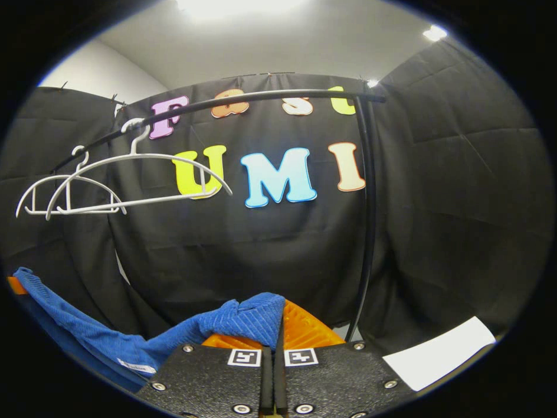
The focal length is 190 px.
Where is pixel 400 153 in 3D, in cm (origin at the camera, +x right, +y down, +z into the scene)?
(65.8, -33.8, 82.3)

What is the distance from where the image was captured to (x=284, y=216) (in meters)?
0.921

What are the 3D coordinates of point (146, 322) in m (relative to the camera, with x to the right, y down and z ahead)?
(-0.783, 0.760, 0.715)

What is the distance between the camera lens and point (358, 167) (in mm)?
961

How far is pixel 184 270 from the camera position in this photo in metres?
0.850

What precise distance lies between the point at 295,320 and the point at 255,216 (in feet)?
2.654

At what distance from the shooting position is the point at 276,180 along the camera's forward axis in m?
0.919

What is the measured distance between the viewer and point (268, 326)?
0.091 meters

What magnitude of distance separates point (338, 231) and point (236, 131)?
0.802 m

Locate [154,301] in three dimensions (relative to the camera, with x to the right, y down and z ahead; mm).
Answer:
(-733, 622, 821)

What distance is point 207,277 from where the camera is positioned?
0.861 m

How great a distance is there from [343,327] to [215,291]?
95.3cm

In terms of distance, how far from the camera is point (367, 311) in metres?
1.005

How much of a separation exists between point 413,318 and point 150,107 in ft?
7.003

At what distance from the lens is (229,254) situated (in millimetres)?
881

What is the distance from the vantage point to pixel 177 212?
850 millimetres

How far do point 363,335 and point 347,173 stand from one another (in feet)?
4.080

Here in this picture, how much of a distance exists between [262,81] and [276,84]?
0.284ft
